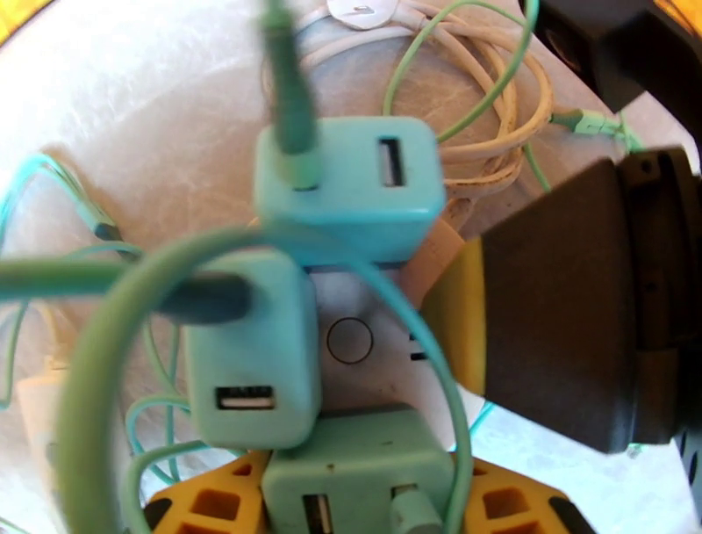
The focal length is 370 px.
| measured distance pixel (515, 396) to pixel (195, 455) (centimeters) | 12.9 |
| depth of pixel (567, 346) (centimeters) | 6.2 |
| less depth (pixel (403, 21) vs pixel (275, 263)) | pixel (275, 263) |
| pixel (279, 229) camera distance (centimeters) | 7.5 |
